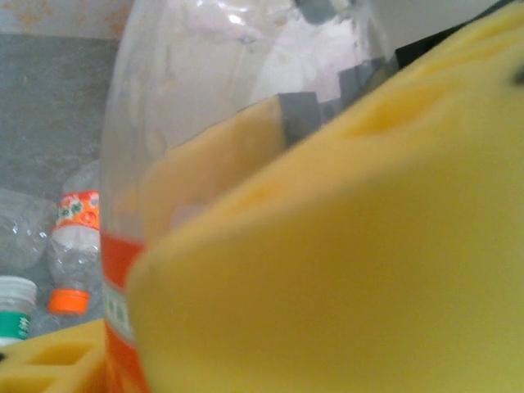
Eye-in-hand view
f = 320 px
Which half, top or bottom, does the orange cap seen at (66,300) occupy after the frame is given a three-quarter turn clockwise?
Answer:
Bottom
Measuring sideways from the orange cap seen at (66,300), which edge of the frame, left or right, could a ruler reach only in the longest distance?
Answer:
Right
